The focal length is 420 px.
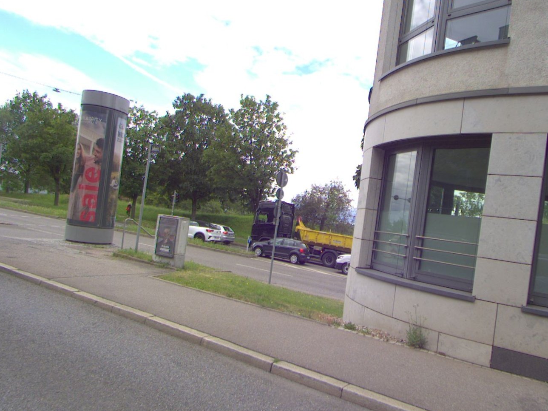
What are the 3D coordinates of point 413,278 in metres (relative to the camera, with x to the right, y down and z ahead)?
(1.99, 1.00, 5.78)

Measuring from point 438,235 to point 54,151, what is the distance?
148 ft

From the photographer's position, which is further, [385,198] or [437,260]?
[385,198]

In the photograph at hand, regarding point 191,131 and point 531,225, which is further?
point 191,131

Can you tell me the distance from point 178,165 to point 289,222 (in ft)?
49.7

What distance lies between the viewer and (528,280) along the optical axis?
4.58 metres

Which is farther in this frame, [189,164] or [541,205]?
[189,164]

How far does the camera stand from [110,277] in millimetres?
8137

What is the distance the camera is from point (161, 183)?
42.9 meters

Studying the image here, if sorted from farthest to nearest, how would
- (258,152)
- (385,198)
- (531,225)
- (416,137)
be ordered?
1. (258,152)
2. (385,198)
3. (416,137)
4. (531,225)

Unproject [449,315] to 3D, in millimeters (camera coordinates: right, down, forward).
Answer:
(2235, 1351, 5089)

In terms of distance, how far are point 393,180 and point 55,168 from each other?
44456 millimetres

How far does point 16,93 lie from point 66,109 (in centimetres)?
1821

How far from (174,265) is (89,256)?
2.40 m

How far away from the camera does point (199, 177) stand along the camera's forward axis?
41205 millimetres

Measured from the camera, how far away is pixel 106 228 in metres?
14.6

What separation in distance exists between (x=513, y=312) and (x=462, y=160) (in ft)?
12.3

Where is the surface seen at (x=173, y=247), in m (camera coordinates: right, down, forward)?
(-2.31, 0.95, 10.06)

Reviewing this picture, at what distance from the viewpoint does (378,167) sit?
6.92 meters

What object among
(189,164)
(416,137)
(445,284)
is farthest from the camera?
(189,164)

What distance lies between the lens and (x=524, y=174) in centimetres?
475

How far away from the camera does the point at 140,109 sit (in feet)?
130

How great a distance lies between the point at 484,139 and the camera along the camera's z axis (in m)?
5.26
